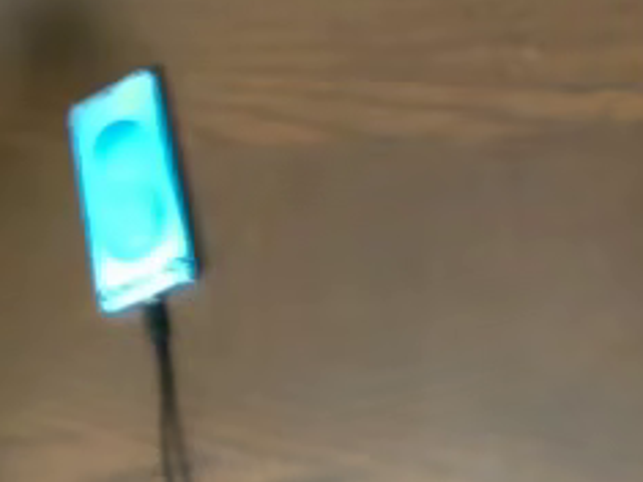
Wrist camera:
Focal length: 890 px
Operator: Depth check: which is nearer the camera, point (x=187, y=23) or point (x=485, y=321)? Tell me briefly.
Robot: Point (x=485, y=321) is in front.
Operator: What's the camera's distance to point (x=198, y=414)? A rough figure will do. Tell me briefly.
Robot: Depth: 496 mm.
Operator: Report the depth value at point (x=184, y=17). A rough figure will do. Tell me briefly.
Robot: Depth: 566 mm.
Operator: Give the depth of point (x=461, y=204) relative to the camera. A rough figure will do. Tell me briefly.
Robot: Somewhere near 456 mm.
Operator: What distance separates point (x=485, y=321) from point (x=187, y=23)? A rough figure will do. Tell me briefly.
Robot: That's roughly 274 mm.
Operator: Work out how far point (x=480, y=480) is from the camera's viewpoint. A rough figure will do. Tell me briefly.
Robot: Its depth is about 421 mm.
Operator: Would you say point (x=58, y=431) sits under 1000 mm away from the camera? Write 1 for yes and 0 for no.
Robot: 1
